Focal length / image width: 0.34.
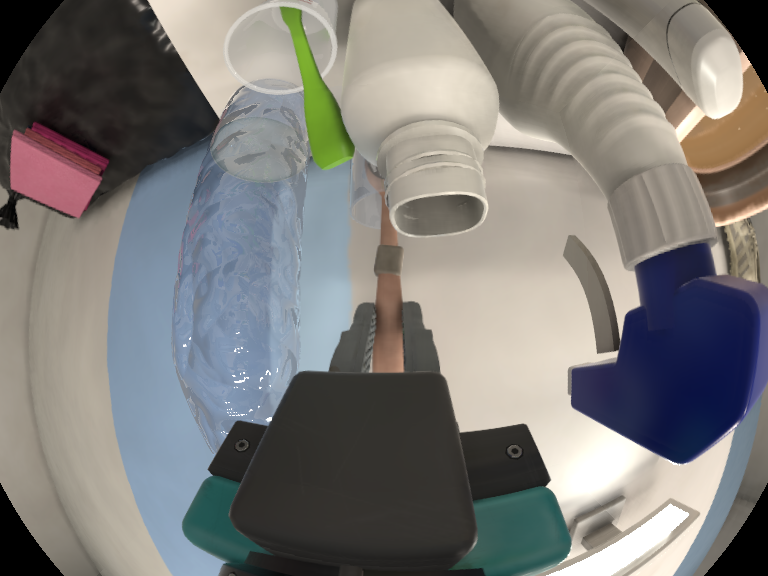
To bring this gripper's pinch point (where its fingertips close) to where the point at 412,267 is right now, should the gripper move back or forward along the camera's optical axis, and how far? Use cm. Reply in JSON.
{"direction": "forward", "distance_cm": 6.6}

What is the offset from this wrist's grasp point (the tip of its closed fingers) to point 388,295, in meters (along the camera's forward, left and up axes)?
(-0.002, 0.000, 0.012)

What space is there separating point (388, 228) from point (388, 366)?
9.4 cm

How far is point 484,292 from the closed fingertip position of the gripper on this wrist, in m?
0.10

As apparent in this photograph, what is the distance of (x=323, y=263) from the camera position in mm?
241

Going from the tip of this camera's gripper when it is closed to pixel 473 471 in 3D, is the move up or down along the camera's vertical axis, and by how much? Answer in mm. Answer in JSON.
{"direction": "down", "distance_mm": 23}

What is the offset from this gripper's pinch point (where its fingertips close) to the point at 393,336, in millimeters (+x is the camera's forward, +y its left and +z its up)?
(-9, -3, -13)

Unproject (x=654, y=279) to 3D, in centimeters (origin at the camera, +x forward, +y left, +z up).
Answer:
(3.9, -6.6, 0.2)

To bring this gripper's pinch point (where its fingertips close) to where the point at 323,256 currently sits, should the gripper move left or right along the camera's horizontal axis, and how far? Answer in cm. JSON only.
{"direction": "left", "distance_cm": 6.1}

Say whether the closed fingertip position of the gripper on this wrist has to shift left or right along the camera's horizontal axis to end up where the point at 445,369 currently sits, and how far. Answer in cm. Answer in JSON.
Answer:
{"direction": "right", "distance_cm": 5.0}

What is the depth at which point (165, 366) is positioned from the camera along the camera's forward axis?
235 mm

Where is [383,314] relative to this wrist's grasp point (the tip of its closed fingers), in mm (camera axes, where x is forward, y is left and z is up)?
(-5, 4, 0)

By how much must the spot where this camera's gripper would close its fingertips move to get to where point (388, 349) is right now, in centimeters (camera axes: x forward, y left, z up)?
(-1.1, 0.1, -2.1)

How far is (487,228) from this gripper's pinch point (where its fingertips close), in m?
0.14

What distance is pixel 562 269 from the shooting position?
221 mm

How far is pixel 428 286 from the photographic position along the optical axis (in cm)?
22.9

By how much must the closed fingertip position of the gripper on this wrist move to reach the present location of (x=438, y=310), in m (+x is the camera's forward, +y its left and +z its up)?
(0.056, -0.045, -0.003)

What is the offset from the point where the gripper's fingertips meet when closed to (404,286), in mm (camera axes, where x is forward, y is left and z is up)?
(63, -15, 18)
